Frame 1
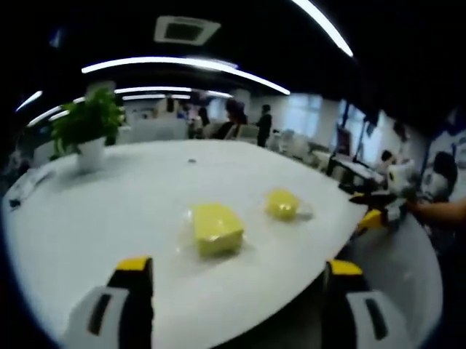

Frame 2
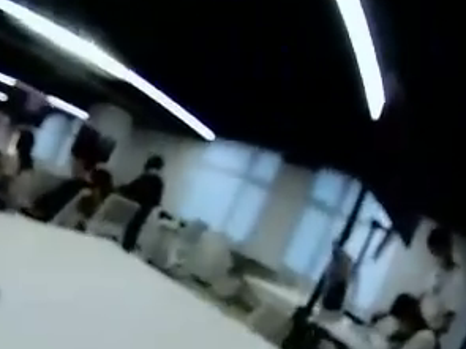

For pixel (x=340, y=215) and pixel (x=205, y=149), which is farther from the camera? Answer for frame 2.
pixel (x=205, y=149)
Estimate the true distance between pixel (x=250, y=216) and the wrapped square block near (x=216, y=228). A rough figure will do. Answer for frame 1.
roughly 13 cm
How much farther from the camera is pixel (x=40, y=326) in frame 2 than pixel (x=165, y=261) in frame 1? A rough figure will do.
17 cm
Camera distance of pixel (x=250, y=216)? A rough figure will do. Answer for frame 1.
roughly 33 cm
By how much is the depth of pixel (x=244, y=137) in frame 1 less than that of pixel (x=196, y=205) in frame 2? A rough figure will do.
224 cm
